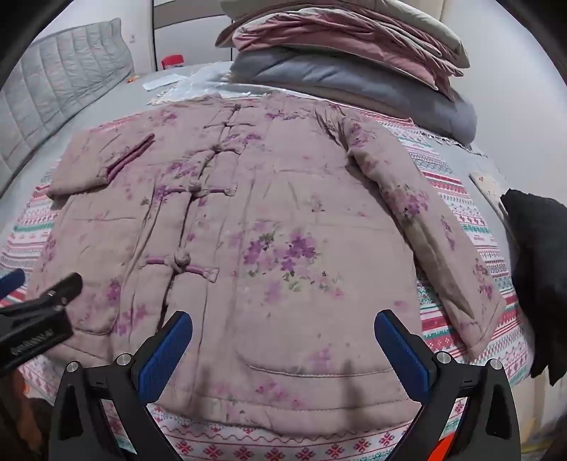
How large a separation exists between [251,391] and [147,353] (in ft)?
0.346

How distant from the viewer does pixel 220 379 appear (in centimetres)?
14.5

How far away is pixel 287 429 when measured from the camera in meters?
0.124

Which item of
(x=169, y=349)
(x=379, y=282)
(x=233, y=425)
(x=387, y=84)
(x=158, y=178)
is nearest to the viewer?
(x=169, y=349)

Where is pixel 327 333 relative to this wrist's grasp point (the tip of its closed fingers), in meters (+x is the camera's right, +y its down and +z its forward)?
(0.035, 0.035, 0.038)

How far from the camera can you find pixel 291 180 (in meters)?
0.283

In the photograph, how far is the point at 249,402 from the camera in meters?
0.136

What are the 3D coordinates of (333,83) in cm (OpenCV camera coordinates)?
(15.9, -51.6, 53.9)

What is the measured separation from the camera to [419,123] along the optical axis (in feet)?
1.876

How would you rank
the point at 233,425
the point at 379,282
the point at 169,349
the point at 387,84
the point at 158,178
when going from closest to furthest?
the point at 169,349 → the point at 233,425 → the point at 379,282 → the point at 158,178 → the point at 387,84

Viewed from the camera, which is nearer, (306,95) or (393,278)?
(393,278)

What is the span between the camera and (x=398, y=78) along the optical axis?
48.3 cm

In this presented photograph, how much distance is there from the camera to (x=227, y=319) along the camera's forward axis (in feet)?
0.569

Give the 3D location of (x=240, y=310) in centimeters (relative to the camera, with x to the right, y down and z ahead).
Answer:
(-3.7, 5.5, 17.8)

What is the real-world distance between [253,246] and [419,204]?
0.691 ft

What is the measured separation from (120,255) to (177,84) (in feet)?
2.536

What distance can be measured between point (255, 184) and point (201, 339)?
195 millimetres

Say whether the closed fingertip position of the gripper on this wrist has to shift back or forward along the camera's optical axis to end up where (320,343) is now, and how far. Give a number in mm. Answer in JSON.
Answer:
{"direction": "forward", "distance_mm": 32}

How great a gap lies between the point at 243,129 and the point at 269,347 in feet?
1.194

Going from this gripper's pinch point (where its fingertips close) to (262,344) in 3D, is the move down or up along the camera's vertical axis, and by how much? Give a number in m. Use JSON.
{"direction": "down", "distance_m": 0.042}

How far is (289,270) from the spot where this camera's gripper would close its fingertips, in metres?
0.074

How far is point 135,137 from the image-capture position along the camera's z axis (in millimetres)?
318

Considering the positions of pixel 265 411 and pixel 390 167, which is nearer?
pixel 265 411

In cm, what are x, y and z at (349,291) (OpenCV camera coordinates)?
(6.1, 4.2, 19.2)

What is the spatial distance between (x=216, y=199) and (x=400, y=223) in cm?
23.5

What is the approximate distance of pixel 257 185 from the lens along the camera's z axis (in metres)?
0.271

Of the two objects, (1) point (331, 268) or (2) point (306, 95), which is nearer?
(1) point (331, 268)
